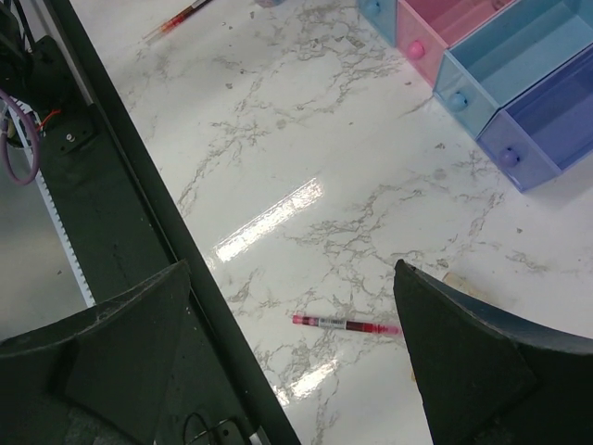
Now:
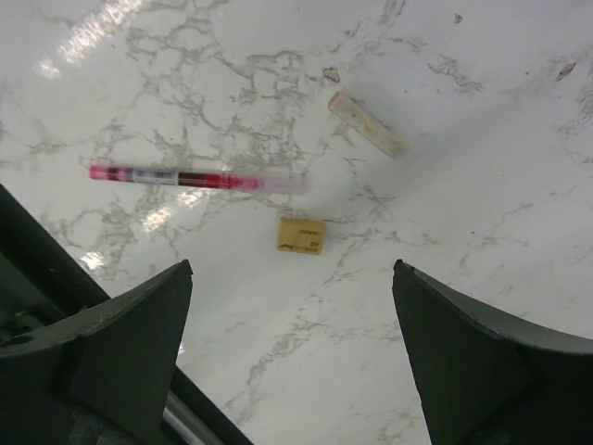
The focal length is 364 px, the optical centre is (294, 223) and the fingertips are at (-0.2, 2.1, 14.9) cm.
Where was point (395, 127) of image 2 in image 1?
[489, 293]
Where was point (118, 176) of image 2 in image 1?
[309, 322]
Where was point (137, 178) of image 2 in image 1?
[321, 323]
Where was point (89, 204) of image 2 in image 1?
[286, 341]
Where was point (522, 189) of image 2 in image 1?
out of view
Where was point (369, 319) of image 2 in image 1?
out of view
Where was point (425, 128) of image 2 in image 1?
[513, 294]
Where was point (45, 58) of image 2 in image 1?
[280, 256]
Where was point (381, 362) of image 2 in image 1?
out of view
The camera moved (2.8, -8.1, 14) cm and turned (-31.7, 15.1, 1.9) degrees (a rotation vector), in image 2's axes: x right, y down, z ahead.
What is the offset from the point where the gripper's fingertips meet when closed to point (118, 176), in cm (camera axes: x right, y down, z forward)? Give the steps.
Match in image 1: (309, 322)
Lens distortion: small
With the camera's turn undone = (309, 322) rotated by (31.7, -15.1, -1.9) degrees = (209, 115)
Parallax in x = 209 - 118 = 91 px
Pixels from centre = 209 - 294 = -85 px
Depth = (focal length * move right - pixels from centre * move ahead) / parallax = (364 * 2.8 - (-85) * 14) / 91 = (1019.2 - (-1190)) / 91 = 2209.2 / 91 = 24.3 cm
Right of the camera ~ -11.9 cm
Down from the camera ~ -3.1 cm
From the fingertips = (right, down, depth) - fingertips = (-11.9, -3.1, 24.3) - (-0.2, 2.1, 14.9) = (-11.7, -5.2, 9.4) cm
Between the fingers? no
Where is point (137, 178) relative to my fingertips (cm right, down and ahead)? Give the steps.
Match in image 1: (321, 323)
Lens distortion: small
With the camera's turn undone = (321, 323) rotated by (31.7, -15.1, -1.9) degrees = (221, 116)
Parallax in x = 221 - 137 = 84 px
Pixels from centre = 221 - 294 = -73 px
Depth = (focal length * move right - pixels from centre * move ahead) / parallax = (364 * 2.8 - (-73) * 14) / 84 = (1019.2 - (-1022)) / 84 = 2041.2 / 84 = 24.3 cm
Right of the camera = (x - centre x) * depth / focal length = (137 - 294) * 24.3 / 364 = -10.5 cm
Down from the camera = (y - centre y) * depth / focal length = (178 - 223) * 24.3 / 364 = -3.0 cm
From the fingertips = (right, down, depth) - fingertips = (-10.5, -3.0, 24.3) - (-0.2, 2.1, 14.9) = (-10.3, -5.1, 9.4) cm
Between the fingers? no
